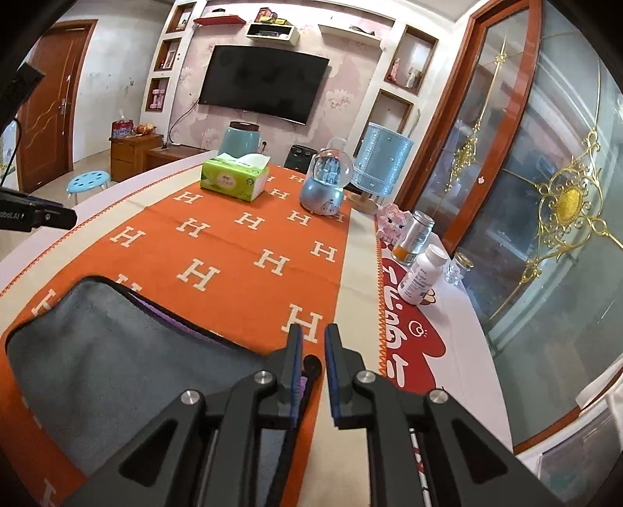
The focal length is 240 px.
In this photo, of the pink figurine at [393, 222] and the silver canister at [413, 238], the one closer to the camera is the silver canister.
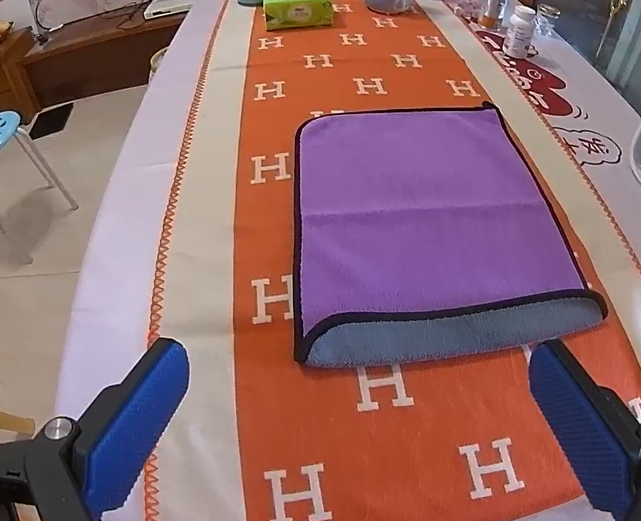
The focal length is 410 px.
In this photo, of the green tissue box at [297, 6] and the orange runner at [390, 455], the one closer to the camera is the orange runner.
